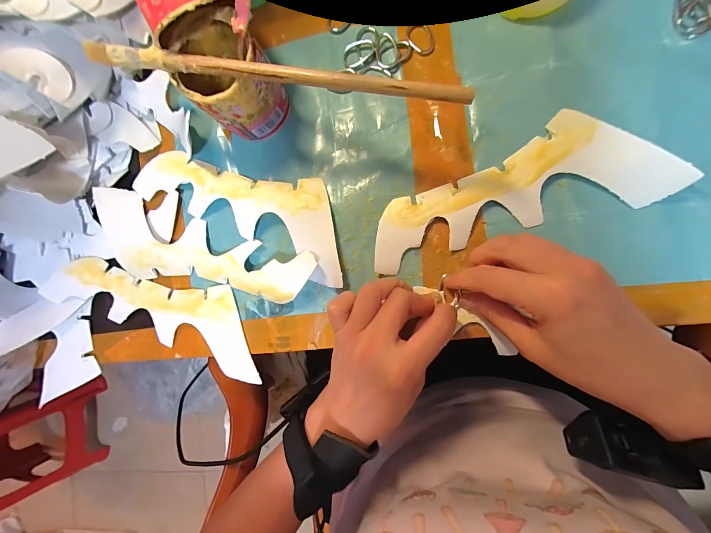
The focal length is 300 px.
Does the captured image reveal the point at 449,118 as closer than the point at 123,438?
Yes

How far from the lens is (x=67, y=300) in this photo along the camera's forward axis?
0.961 feet

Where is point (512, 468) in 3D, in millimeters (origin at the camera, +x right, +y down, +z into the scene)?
(120, 154, 228)

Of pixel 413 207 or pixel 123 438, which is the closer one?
pixel 413 207

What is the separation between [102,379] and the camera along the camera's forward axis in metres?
1.123

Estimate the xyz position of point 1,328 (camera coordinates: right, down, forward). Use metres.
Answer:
(-0.337, 0.059, 0.284)

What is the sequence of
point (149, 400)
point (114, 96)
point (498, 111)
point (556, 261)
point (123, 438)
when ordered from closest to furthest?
point (556, 261), point (498, 111), point (114, 96), point (149, 400), point (123, 438)

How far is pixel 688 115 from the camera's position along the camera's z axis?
8.56 inches

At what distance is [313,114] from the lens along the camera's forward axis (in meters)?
0.265

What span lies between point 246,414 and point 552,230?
0.380 metres

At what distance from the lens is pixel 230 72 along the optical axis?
190 mm

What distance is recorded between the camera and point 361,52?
0.254m

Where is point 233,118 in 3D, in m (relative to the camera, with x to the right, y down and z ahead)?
(-0.093, -0.112, 0.227)

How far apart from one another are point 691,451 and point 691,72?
0.836 feet

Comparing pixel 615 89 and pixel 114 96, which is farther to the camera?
pixel 114 96

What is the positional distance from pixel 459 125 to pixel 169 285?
11.96 inches

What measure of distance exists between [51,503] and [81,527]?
251 millimetres

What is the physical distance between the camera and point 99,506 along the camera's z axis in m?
1.117

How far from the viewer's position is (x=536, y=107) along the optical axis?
232 mm

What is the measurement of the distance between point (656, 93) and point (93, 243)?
49.8 cm

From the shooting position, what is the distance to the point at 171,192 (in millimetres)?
280

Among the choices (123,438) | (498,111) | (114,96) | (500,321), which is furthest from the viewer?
(123,438)

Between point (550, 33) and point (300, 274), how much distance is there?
10.66 inches
